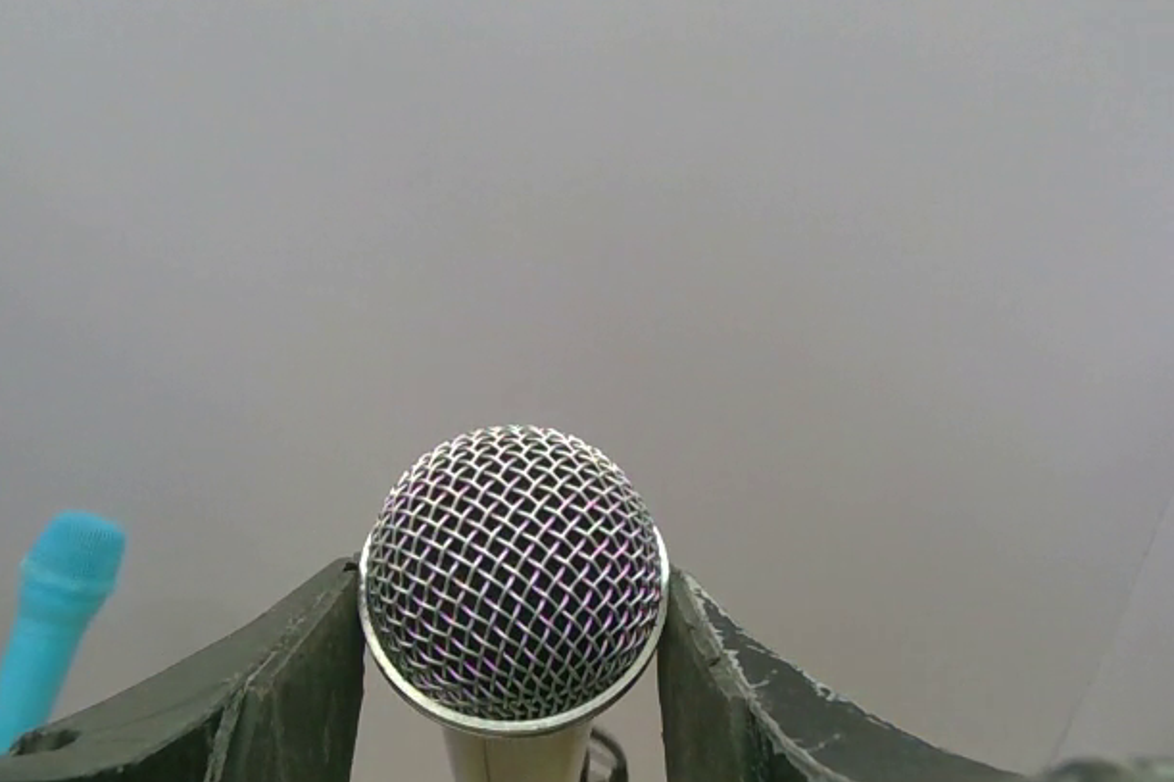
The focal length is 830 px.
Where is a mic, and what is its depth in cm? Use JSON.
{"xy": [515, 550], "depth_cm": 11.7}
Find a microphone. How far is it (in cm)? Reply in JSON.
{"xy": [75, 556], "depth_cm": 44.7}
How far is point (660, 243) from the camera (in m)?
0.605
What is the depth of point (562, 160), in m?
0.567
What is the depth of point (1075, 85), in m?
0.637
